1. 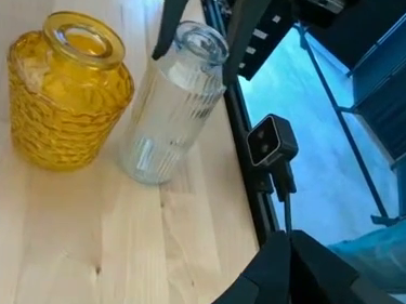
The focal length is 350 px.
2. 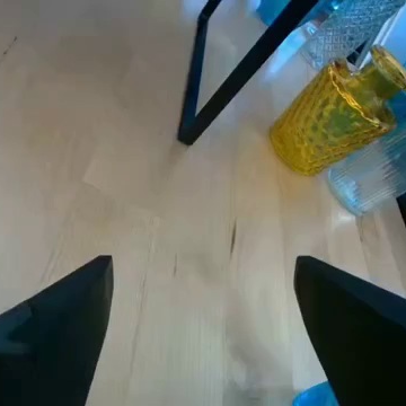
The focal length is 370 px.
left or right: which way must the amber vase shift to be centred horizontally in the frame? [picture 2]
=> Left.
